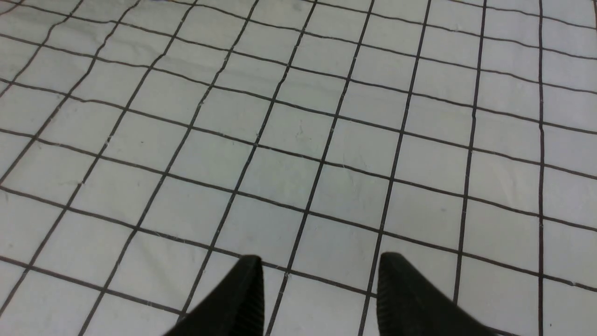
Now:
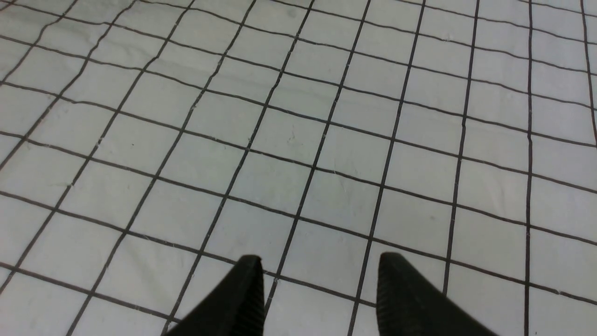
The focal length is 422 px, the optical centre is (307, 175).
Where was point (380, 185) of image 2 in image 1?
[390, 179]
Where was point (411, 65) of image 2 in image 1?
[419, 56]
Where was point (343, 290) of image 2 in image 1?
[354, 284]
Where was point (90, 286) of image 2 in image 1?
[103, 283]
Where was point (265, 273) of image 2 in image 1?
[272, 270]
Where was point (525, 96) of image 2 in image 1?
[536, 86]
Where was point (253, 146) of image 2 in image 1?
[261, 142]
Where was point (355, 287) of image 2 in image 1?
[366, 280]
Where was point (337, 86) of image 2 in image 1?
[345, 79]
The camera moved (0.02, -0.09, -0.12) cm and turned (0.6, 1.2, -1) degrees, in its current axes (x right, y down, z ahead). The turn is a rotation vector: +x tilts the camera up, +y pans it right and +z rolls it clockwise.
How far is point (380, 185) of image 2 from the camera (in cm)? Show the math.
In image 1: (390, 179)
Lens distortion: small
Without the rotation = (390, 179) rotated by (-0.6, -1.2, 1) degrees = (381, 185)
Shift in x = 381 - 380 = 1 px, too small to triangulate
Depth by eye ≈ 29.0 cm
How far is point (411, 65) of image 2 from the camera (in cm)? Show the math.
In image 1: (419, 56)
Lens distortion: small
Without the rotation = (419, 56) rotated by (-0.6, -1.2, 1) degrees = (411, 63)
Shift in y = 63 - 65 = -2 px, too small to triangulate
Depth by eye ≈ 35.3 cm
